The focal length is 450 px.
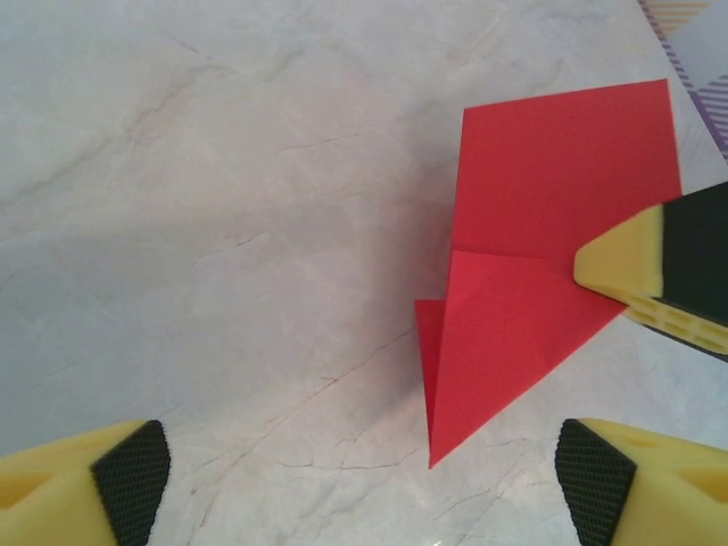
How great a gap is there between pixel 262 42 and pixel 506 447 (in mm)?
275

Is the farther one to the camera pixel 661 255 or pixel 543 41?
pixel 543 41

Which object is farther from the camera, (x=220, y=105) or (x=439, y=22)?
(x=439, y=22)

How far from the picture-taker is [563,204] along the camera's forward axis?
7.89 inches

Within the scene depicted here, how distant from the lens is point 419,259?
0.866 feet

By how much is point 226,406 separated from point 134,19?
20.3 centimetres

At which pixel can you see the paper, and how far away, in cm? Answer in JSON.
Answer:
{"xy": [534, 262], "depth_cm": 19.6}

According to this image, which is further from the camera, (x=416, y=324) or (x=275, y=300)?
(x=416, y=324)

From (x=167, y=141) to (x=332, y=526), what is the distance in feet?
0.64

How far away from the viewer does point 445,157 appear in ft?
1.00

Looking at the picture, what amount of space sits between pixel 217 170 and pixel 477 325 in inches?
5.79

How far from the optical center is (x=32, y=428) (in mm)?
158

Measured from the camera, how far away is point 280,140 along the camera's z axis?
248 mm

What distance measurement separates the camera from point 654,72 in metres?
0.52

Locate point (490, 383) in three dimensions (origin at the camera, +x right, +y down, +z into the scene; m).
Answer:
(0.056, 0.046, 0.187)

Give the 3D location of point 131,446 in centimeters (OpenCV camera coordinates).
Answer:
(-4.1, 3.1, 8.0)

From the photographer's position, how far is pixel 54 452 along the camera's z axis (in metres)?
0.07

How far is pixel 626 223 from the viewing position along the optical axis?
0.17 meters
